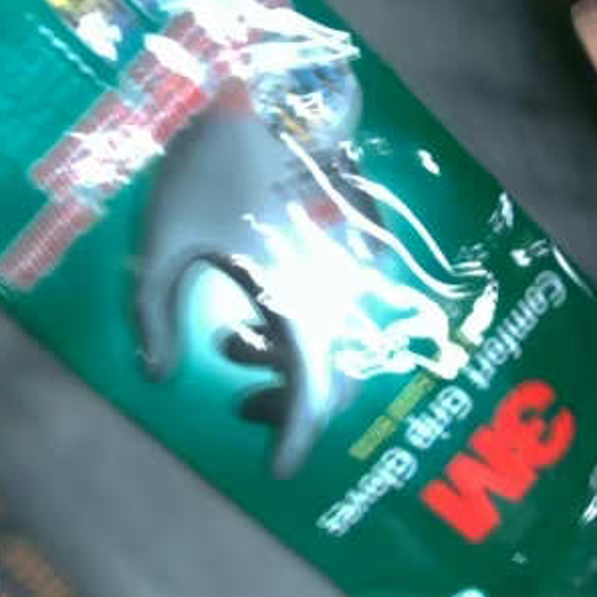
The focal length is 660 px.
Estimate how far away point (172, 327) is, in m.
0.221
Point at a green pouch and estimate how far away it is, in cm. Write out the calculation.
Position in the image: (148, 146)
Edges: (178, 453), (439, 124)
Size in the image = √((439 - 178)² + (453 - 124)²) = 420 px
Physical size ≈ 14.7 cm
Depth = focal length × physical size / size in the image = 660 × 14.7 / 420 = 23.1 cm
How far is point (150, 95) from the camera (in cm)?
21.2
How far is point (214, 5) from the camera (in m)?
0.212
